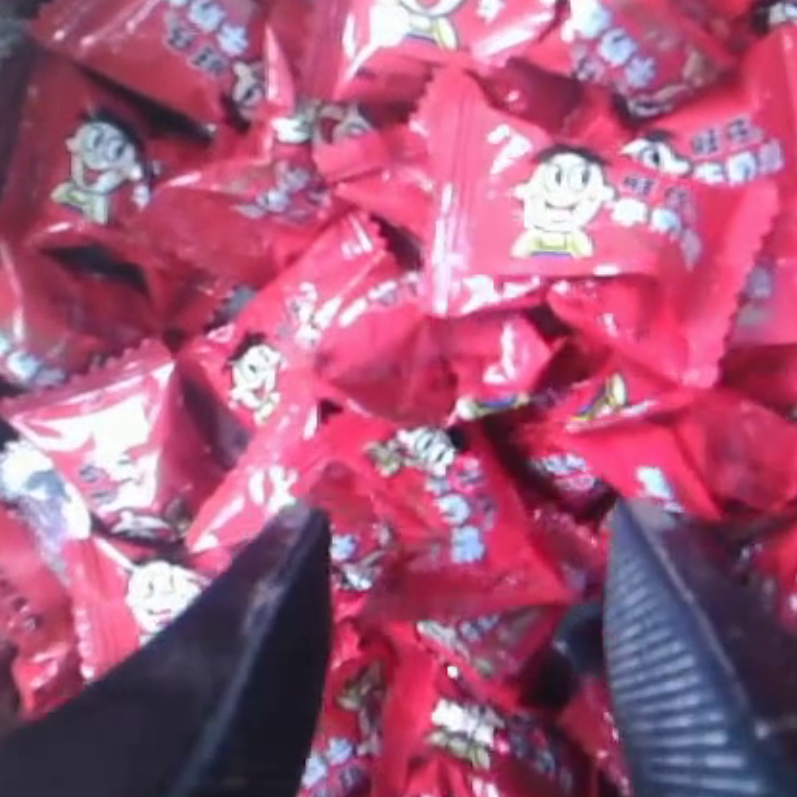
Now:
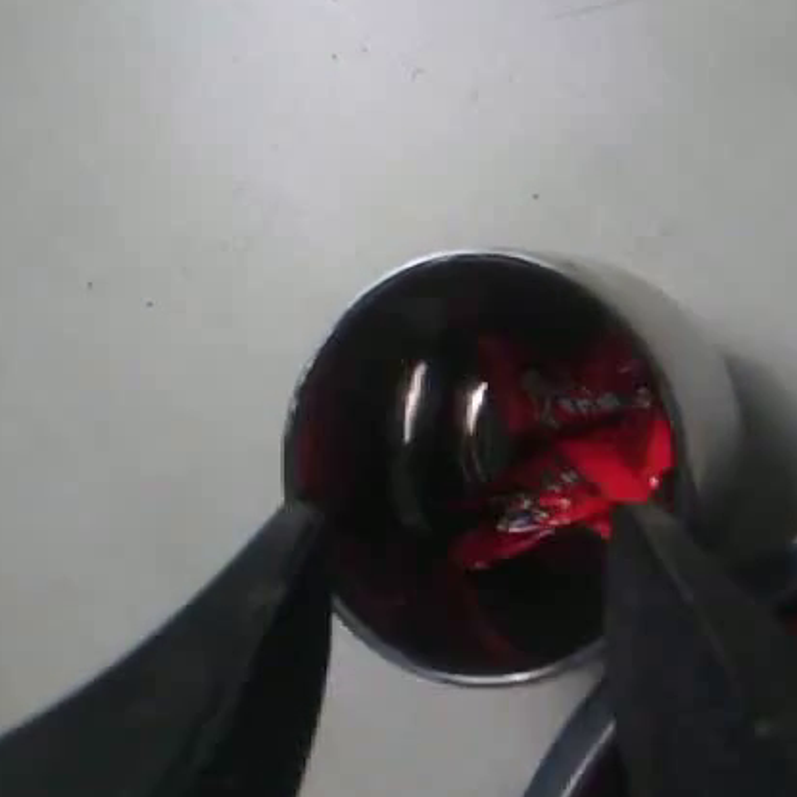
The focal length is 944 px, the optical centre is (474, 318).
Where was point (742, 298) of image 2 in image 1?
out of view
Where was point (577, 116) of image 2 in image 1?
out of view
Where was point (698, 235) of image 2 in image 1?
out of view
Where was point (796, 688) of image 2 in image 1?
on the gripper
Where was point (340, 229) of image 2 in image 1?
out of view
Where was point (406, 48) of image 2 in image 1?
out of view
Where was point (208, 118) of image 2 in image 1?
out of view
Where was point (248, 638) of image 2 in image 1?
on the gripper
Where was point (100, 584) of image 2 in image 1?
out of view
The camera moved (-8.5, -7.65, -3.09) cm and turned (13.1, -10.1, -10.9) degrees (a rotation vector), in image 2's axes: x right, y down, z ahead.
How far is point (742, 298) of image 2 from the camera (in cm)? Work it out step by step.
Same point in image 1: out of view, so can't triangulate
Estimated depth ≈ 20.3 cm
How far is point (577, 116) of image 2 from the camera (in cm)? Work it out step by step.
Same point in image 1: out of view, so can't triangulate
Estimated depth ≈ 21.8 cm
